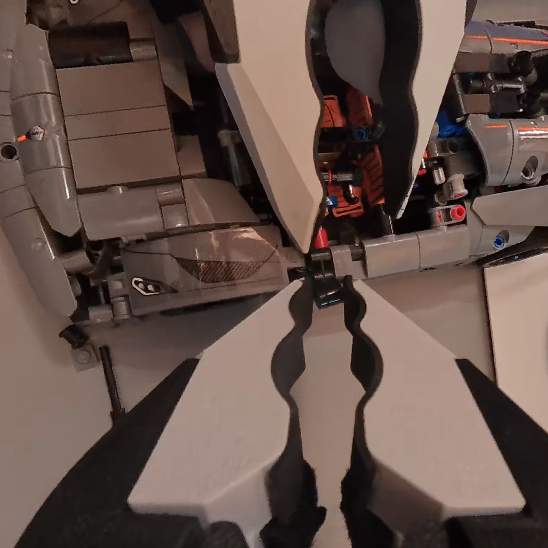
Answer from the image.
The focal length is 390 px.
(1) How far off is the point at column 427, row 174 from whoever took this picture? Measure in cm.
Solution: 16.4
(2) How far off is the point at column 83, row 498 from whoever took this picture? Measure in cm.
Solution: 6.5
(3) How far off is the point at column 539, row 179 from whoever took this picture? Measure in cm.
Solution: 17.0
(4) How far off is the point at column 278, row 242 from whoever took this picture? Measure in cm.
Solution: 14.6
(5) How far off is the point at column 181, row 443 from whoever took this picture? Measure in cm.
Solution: 7.3
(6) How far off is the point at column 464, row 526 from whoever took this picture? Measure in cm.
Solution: 5.3
